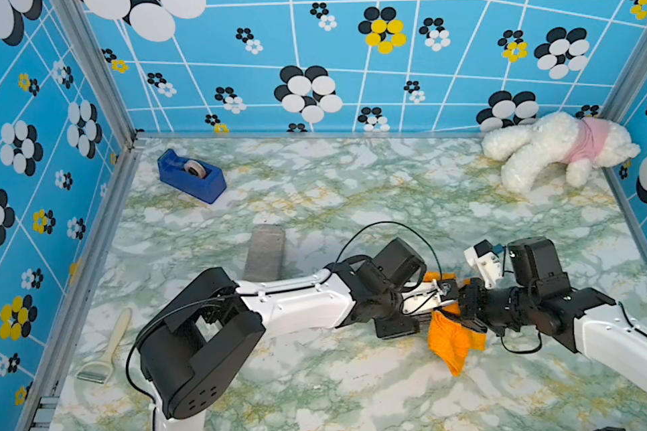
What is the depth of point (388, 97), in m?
1.191
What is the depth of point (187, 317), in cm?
50.1
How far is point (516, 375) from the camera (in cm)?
86.2
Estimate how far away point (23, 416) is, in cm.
86.6
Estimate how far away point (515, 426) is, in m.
0.810
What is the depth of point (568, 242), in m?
1.030
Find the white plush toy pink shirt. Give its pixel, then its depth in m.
(579, 144), 1.081 m
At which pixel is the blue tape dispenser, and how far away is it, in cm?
(205, 183), 105.6 cm
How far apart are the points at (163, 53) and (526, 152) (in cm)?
83.4
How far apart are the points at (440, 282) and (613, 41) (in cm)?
68.7
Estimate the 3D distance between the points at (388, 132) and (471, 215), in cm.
32.1
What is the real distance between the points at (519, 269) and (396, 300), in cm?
19.0
